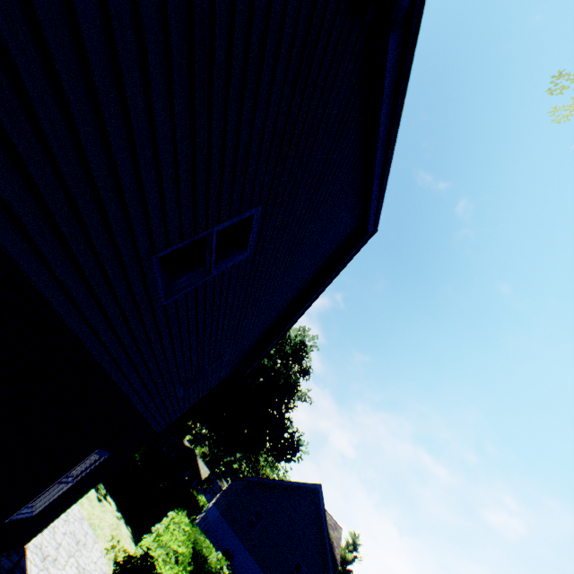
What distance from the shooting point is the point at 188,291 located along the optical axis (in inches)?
161

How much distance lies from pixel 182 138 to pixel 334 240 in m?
6.19

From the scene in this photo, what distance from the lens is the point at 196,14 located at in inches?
69.6

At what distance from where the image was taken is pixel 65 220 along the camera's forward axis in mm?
2070

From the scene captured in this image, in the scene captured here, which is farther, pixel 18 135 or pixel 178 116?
pixel 178 116

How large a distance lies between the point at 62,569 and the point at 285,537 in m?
22.7

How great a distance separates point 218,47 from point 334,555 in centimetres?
3581

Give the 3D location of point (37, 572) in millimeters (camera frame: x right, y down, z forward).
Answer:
(-5892, 6738, 6770)

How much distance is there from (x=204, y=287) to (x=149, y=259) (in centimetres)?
137

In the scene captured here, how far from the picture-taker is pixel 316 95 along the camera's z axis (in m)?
3.12

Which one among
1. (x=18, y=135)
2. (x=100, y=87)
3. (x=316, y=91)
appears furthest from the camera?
(x=316, y=91)

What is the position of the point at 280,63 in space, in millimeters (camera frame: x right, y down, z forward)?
(-58, -1929, 2475)

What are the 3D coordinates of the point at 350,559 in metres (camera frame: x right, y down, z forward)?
(9.08, 39.09, 41.22)

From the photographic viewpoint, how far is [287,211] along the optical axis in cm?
459

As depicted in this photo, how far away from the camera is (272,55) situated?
7.74 feet

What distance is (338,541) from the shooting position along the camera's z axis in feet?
92.2

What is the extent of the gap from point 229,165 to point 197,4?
1262 millimetres

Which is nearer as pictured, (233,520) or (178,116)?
(178,116)

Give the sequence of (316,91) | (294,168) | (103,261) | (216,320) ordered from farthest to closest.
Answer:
(216,320), (294,168), (316,91), (103,261)

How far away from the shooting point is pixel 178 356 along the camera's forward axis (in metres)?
5.60

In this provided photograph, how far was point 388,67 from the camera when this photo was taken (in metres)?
2.99

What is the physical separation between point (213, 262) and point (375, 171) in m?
3.25

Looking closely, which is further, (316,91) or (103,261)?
(316,91)
